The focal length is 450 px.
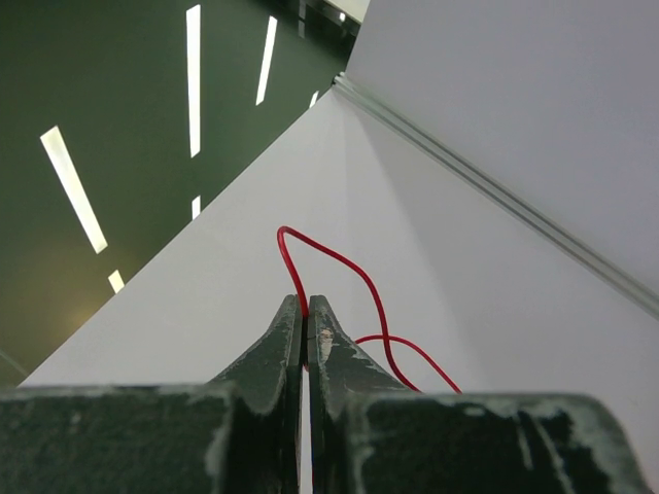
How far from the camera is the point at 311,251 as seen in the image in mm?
810

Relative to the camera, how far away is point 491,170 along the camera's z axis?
94.3 cm

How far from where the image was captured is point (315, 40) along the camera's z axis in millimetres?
3360

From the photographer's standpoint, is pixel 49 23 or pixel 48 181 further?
pixel 48 181

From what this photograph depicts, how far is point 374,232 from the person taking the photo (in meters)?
0.860

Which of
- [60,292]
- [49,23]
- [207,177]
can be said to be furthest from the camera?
[207,177]

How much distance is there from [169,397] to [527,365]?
892 mm

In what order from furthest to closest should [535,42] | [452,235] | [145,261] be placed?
[145,261] > [452,235] > [535,42]

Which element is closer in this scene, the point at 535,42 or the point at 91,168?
the point at 535,42

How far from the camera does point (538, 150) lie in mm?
855

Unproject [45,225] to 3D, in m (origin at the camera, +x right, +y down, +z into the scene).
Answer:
(-1.276, -0.095, 1.936)

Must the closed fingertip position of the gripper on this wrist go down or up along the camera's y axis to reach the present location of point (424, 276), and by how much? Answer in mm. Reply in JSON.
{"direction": "down", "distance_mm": 36}

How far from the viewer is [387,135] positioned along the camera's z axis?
970 millimetres

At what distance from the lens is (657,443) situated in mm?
814

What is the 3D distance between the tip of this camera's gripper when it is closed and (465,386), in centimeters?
70.5

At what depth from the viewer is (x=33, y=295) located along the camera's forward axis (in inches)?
82.71

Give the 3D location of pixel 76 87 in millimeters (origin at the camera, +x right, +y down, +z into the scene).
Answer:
(-999, -628, 1707)

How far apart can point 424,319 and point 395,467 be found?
80.3 centimetres

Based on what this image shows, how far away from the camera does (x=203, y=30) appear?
2221mm

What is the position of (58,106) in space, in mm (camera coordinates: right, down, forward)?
(-1052, -544, 1671)

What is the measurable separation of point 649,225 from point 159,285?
0.878m

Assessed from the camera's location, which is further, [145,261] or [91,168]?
[145,261]

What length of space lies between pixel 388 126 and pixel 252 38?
206.0 centimetres

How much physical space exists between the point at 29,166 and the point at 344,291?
156.1cm

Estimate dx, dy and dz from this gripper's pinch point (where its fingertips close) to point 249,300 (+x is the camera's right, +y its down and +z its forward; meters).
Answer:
(-0.127, 0.070, 0.593)

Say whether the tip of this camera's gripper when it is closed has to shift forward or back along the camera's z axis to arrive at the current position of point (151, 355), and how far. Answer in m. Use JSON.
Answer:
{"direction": "forward", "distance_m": 0.517}

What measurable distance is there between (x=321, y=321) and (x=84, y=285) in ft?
8.851
